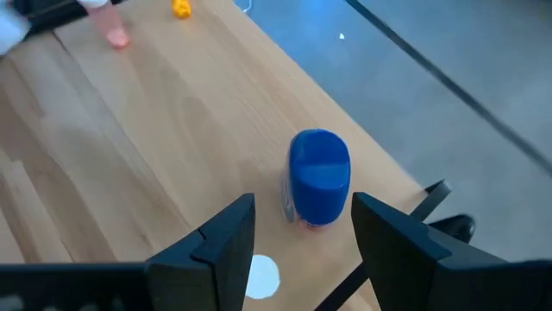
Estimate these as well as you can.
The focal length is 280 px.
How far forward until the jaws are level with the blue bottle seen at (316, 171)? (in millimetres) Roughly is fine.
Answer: 67 mm
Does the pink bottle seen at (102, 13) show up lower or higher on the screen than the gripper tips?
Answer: Higher
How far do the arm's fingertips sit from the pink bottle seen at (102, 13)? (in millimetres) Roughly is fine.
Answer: 295 mm
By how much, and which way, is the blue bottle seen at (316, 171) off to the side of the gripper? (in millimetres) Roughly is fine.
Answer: Right by 12 mm
